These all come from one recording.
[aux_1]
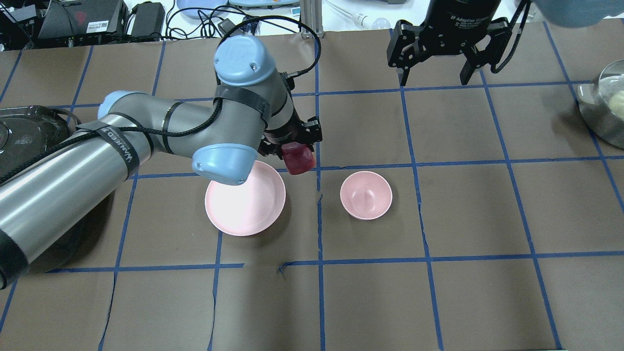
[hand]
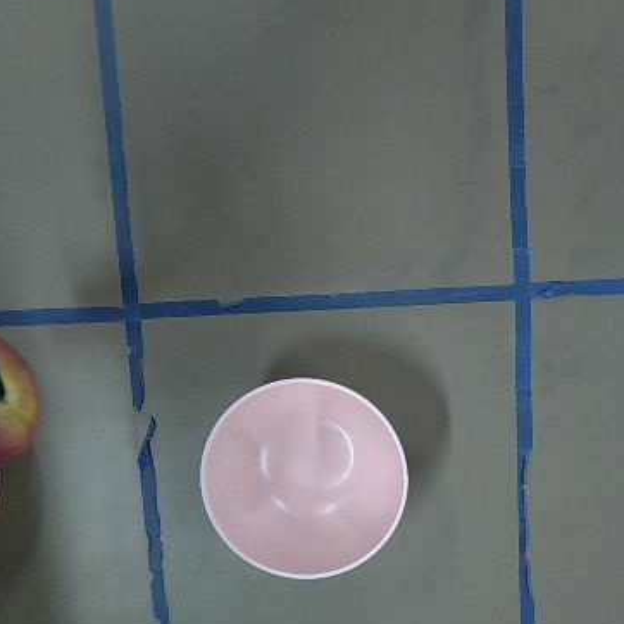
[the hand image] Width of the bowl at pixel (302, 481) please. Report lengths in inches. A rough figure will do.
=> 5
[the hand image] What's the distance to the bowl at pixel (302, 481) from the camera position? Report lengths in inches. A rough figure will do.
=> 20
